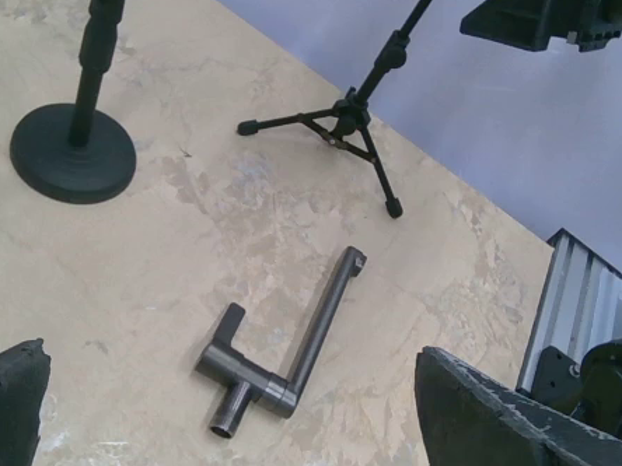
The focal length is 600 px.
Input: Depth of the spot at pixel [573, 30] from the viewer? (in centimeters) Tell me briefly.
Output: Roughly 46.4cm from the viewpoint.
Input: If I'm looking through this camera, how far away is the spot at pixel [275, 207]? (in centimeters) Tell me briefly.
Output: 61.0cm, roughly.
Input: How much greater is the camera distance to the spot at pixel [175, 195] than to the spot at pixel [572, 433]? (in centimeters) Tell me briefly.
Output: Roughly 46.9cm.
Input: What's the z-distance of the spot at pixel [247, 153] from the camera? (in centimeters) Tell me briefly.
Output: I'd estimate 63.9cm.
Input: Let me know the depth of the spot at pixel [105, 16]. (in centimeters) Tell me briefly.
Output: I'd say 42.1cm.
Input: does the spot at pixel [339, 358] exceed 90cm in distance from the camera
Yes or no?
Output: no
